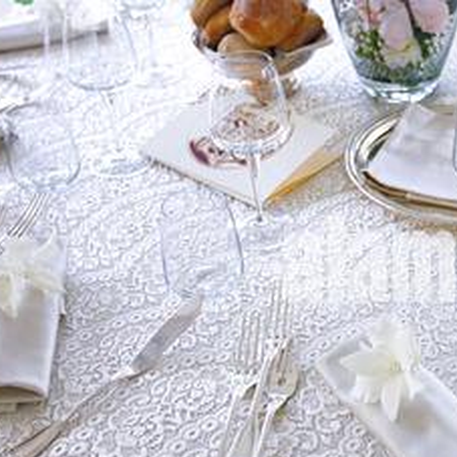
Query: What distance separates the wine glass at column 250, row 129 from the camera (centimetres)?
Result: I'd estimate 119.6 cm.
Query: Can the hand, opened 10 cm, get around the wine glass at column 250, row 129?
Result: yep
